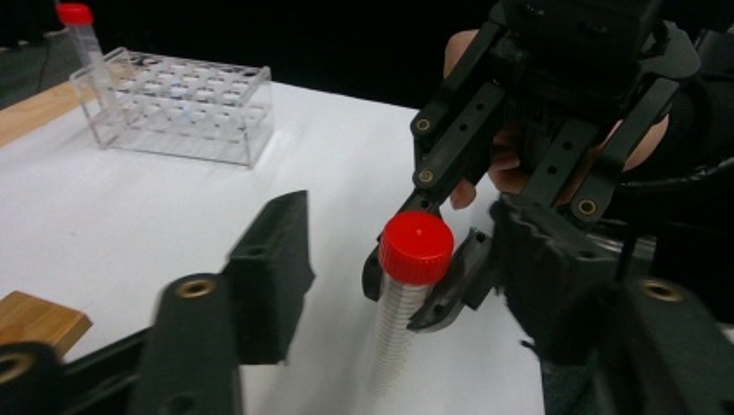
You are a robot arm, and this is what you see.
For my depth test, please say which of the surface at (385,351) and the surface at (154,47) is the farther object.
the surface at (154,47)
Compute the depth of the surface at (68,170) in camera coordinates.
roughly 13.6 inches
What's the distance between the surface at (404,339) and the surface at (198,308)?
roughly 3.6 inches
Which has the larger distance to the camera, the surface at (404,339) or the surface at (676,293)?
the surface at (404,339)
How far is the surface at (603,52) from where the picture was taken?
roughly 4.8 inches
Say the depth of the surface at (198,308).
roughly 2.5 inches
